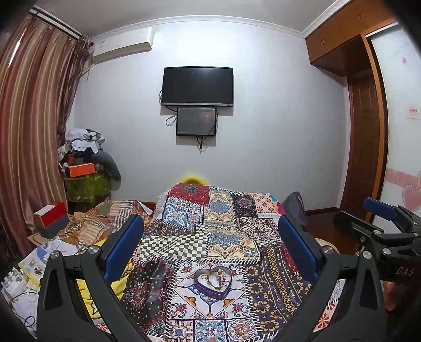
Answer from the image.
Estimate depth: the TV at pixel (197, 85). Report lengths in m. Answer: ~1.479 meters
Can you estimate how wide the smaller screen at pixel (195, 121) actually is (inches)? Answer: ~15.1 inches
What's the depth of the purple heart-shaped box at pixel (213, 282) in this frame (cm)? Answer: ~33.8 centimeters
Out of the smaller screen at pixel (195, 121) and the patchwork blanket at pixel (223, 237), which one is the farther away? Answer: the smaller screen
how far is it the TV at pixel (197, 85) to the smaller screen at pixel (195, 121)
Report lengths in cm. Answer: ~37.7 centimeters
